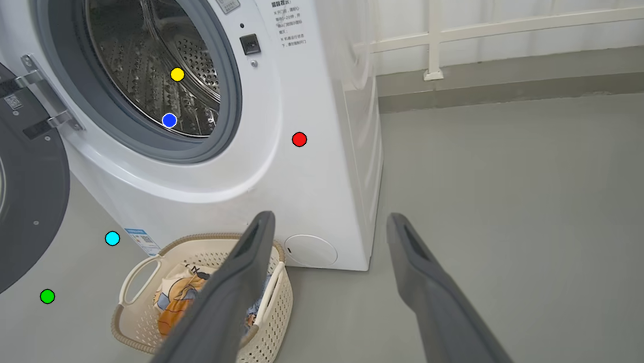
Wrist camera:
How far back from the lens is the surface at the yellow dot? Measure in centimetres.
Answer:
Maybe 66.9 centimetres.
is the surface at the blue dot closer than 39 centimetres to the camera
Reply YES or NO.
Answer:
NO.
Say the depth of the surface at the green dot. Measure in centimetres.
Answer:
71.6 centimetres or so.
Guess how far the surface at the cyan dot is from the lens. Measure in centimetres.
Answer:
Roughly 85.5 centimetres.
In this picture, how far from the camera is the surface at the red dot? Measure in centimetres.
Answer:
It's about 38.7 centimetres away.
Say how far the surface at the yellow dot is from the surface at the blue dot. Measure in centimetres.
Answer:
They're about 18.2 centimetres apart.
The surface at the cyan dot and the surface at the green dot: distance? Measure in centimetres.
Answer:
roughly 20.2 centimetres
